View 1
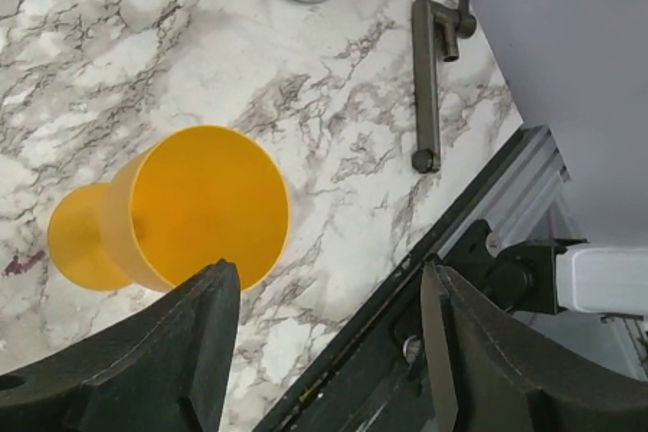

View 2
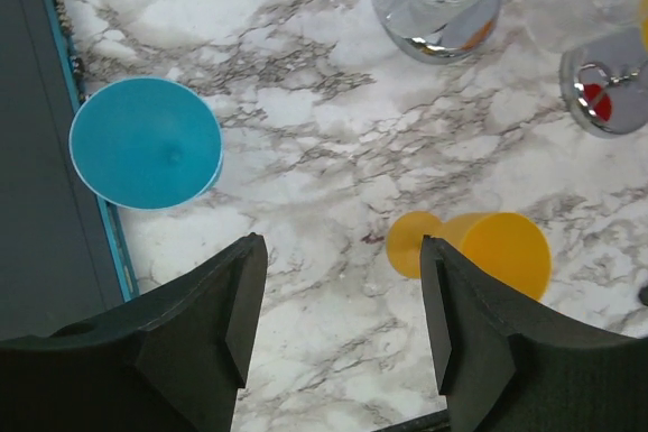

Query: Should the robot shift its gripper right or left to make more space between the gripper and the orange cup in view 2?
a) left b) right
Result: a
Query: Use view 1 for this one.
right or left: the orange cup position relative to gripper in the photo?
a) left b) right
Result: a
